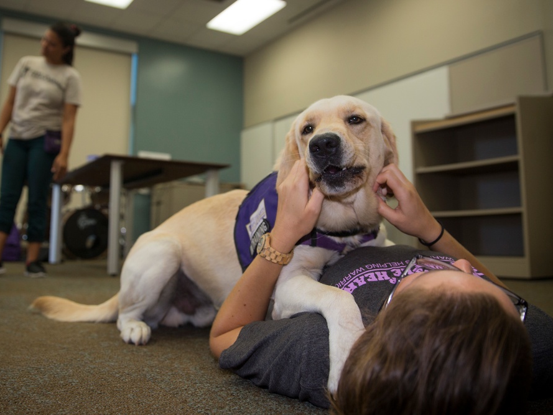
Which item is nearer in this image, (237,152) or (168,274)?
(168,274)

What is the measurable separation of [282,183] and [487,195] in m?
4.03

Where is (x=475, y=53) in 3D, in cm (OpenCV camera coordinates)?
(224, -174, 510)

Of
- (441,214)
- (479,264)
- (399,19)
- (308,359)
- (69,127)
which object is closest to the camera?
(308,359)

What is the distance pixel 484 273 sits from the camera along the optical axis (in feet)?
3.79

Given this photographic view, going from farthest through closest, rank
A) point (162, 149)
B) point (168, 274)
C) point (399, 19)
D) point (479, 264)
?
1. point (162, 149)
2. point (399, 19)
3. point (168, 274)
4. point (479, 264)

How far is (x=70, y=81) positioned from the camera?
368 cm

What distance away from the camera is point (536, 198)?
3865mm

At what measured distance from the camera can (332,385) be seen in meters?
0.83

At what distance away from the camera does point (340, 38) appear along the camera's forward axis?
22.8ft

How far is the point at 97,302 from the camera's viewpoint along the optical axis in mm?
2499

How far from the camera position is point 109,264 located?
12.9 feet

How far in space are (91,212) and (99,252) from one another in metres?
0.50

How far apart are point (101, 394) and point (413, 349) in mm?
738

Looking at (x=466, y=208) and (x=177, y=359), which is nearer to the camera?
(x=177, y=359)

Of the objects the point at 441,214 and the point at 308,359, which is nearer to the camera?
the point at 308,359

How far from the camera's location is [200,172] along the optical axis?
397 centimetres

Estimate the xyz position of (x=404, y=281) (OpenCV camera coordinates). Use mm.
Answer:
(230, 133, 811)

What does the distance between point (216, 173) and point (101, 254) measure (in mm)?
2406

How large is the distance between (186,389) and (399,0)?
6.20 meters

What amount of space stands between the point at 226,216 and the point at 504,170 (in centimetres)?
375

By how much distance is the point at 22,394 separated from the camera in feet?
3.28

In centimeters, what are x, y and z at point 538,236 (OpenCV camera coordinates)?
(220, 25, 381)
